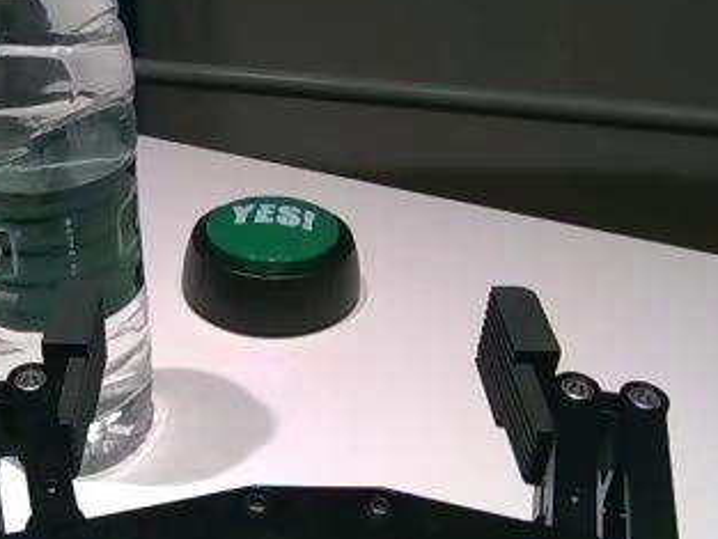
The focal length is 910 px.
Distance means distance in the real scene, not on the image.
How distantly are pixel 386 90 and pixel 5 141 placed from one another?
0.570 metres

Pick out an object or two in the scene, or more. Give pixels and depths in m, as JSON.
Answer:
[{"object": "bottle", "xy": [42, 212], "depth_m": 0.276}]

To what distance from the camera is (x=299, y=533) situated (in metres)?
0.113

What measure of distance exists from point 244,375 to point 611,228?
2.340ft

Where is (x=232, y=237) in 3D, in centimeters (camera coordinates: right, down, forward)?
(-6.0, -1.5, 42.5)

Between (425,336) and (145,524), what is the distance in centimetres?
32.4

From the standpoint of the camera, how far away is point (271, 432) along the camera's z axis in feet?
1.206

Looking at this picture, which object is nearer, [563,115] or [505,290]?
[505,290]

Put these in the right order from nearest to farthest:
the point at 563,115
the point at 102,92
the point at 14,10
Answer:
the point at 14,10
the point at 102,92
the point at 563,115

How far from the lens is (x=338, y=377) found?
0.399 meters

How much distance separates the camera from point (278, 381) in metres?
0.395

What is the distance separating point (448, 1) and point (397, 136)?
167 millimetres

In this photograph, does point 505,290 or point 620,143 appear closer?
point 505,290

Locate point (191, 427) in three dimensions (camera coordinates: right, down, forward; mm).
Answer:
(-68, 64, 365)

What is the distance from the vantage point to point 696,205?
3.253 ft

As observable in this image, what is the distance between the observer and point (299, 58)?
99.2 centimetres

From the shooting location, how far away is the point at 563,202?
1024 mm

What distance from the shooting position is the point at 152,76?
0.843 metres
